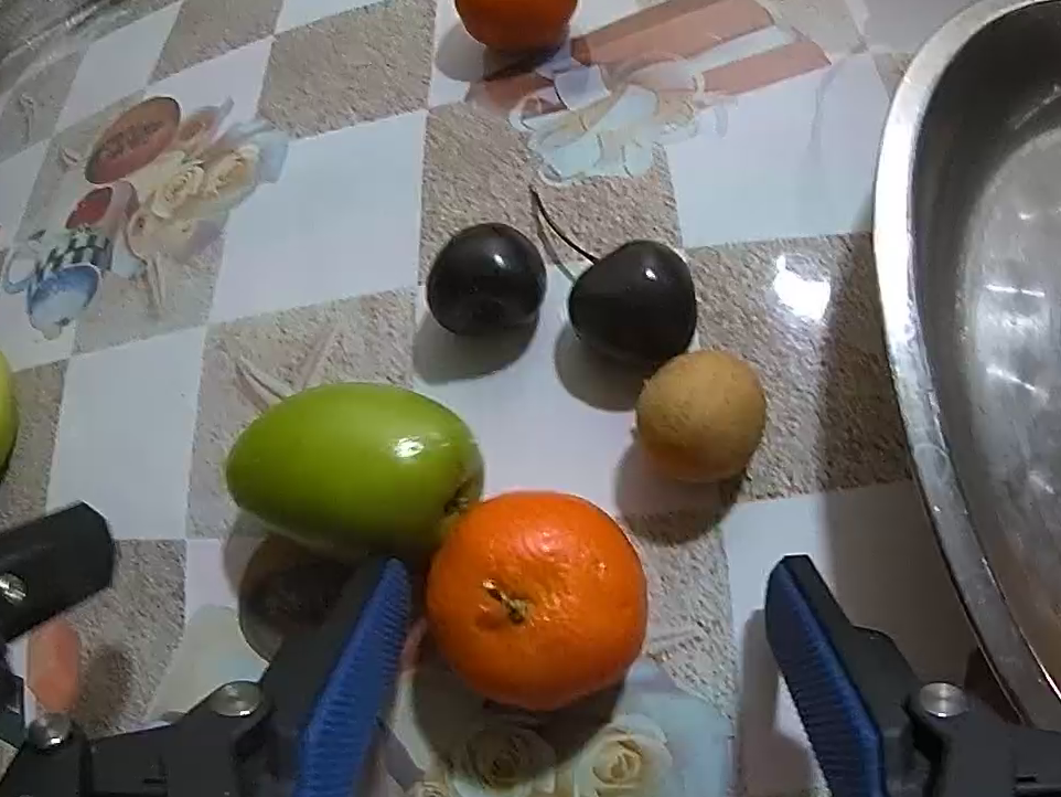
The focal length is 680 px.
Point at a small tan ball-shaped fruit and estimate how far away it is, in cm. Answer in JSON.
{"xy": [704, 407], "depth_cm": 12.2}
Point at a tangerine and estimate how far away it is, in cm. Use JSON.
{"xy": [538, 582], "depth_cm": 10.6}
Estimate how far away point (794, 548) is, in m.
0.132
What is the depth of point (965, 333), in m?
0.137
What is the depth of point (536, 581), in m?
0.106
